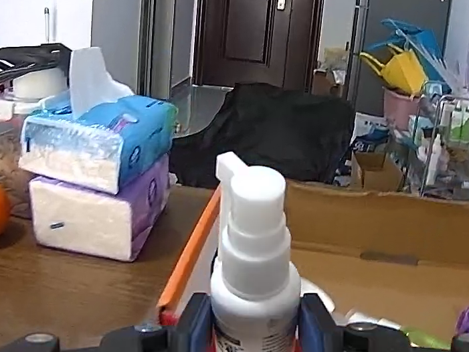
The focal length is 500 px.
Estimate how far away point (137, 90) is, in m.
3.51
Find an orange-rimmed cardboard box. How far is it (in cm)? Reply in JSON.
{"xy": [406, 260], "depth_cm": 47.5}
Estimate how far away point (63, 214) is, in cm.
41.9
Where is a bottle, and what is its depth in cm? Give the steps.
Location: (253, 275)
Edge pixels: (211, 278), (301, 283)
Size in the image = sqrt((301 - 211)^2 + (283 - 278)^2) = 90 px
Physical size: about 2.6 cm
Depth = focal length * physical size / size in the image = 500 * 2.6 / 90 = 14.4 cm
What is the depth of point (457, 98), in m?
1.92
